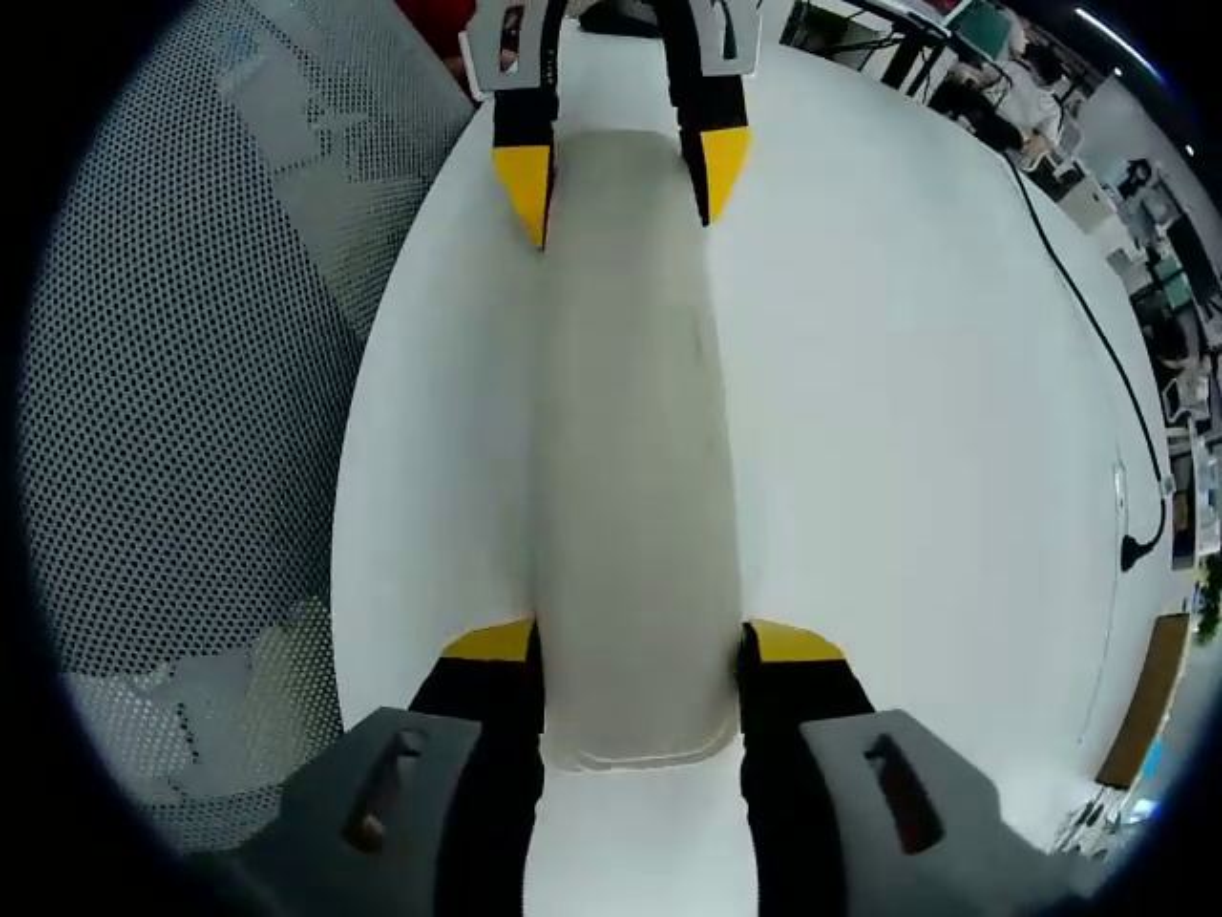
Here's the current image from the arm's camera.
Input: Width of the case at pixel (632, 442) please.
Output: Around 54 mm across.
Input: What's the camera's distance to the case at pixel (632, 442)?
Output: Estimated at 108 mm.
